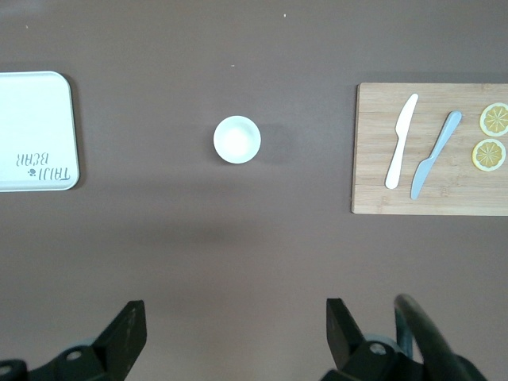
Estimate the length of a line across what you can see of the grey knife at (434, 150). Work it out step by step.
Physical size ≈ 16.7 cm
Endpoints: (410, 194), (457, 110)
Apparent size = √((457 − 410)² + (194 − 110)²) = 96 px
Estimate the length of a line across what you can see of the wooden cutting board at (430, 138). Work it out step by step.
Physical size ≈ 23.6 cm
Endpoints: (429, 213), (431, 83)
Apparent size = √((431 − 429)² + (213 − 83)²) = 130 px
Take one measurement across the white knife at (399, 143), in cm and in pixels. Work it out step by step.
Physical size ≈ 16.8 cm
Endpoints: (389, 188), (410, 96)
Apparent size = √((410 − 389)² + (188 − 96)²) = 94 px
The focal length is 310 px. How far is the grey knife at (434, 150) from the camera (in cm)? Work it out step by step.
Depth = focal length × physical size ÷ apparent size = 310 × 16.7 ÷ 96 = 53.9 cm
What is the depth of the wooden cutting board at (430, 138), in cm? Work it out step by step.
Depth = focal length × physical size ÷ apparent size = 310 × 23.6 ÷ 130 = 56.3 cm
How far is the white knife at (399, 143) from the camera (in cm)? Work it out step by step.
Depth = focal length × physical size ÷ apparent size = 310 × 16.8 ÷ 94 = 55.4 cm
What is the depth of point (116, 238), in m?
0.609
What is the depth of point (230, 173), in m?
0.586
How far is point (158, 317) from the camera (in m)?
0.629
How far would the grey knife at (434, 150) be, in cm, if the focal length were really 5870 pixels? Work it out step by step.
Depth = focal length × physical size ÷ apparent size = 5870 × 16.7 ÷ 96 = 1021.1 cm
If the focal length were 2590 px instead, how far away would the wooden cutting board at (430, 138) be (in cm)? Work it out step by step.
Depth = focal length × physical size ÷ apparent size = 2590 × 23.6 ÷ 130 = 470.2 cm
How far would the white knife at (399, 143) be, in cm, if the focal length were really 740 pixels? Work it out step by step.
Depth = focal length × physical size ÷ apparent size = 740 × 16.8 ÷ 94 = 132.3 cm
